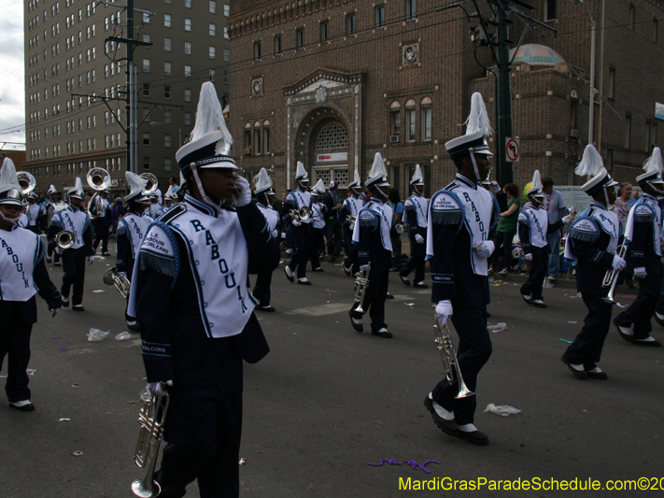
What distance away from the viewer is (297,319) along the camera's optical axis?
8.75 metres

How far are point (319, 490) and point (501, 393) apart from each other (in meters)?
2.42

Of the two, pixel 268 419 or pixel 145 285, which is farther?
pixel 268 419

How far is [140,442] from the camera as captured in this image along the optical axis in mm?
2680

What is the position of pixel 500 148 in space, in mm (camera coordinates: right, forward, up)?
(4078, 13955, 2448)

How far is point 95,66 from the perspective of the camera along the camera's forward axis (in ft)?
238

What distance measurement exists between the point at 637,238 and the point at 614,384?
93.6 inches

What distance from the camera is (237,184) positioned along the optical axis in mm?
2811

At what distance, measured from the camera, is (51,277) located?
538 inches

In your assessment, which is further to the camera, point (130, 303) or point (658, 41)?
point (658, 41)

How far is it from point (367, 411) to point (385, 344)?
7.79 feet

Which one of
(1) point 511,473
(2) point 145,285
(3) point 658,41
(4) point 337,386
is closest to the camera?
(2) point 145,285

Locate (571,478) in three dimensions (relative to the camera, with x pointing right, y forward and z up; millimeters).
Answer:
(1531, 3691, -1472)

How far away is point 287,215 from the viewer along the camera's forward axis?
14.0 m

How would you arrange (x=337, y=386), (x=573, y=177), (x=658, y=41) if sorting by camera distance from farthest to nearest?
(x=658, y=41) → (x=573, y=177) → (x=337, y=386)

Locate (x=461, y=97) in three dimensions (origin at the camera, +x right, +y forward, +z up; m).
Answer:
(6.65, 29.42, 7.75)

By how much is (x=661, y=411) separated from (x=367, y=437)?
103 inches

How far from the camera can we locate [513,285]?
12.5 metres

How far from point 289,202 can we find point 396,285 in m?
3.35

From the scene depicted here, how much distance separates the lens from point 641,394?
534cm

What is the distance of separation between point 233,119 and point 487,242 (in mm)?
38806

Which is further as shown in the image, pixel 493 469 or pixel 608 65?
pixel 608 65

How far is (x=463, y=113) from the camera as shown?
96.9ft
